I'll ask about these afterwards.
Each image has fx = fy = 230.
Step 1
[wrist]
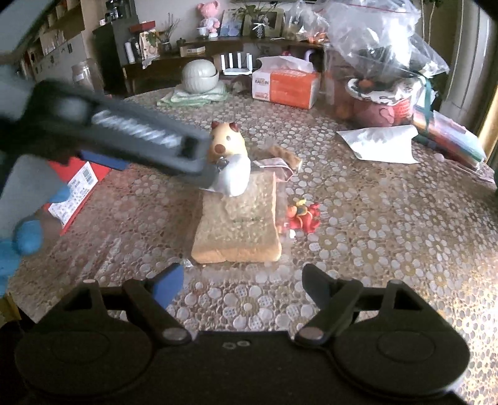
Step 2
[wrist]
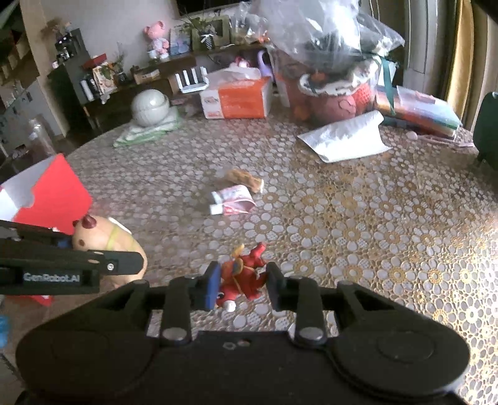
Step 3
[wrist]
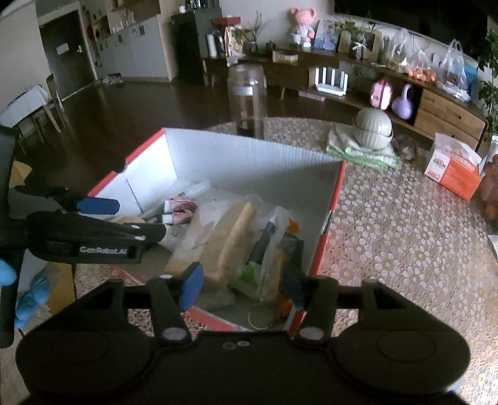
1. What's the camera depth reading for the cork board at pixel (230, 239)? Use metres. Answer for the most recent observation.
0.235 meters.
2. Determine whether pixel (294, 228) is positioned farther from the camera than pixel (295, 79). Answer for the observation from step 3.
No.
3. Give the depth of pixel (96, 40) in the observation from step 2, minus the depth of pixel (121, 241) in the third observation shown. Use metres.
1.419 meters.
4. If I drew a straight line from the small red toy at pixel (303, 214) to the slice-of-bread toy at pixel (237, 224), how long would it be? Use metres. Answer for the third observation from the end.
0.071 meters.
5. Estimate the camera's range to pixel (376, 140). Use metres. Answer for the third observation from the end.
0.326 meters.
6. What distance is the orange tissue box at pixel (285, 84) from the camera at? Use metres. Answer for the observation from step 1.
0.413 meters.
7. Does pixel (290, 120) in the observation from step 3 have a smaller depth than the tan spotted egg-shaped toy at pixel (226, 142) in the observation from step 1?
No.
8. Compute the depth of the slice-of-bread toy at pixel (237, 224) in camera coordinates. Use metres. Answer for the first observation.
0.213 meters.
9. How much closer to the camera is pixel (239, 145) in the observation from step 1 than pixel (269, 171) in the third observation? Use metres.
0.059 meters.
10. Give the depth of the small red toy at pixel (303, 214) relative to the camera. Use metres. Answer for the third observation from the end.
0.234 meters.
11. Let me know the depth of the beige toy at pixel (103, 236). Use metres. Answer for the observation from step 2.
0.158 meters.
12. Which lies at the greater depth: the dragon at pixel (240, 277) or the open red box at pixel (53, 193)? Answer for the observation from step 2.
The open red box.
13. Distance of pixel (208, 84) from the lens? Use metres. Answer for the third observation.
2.207 meters.
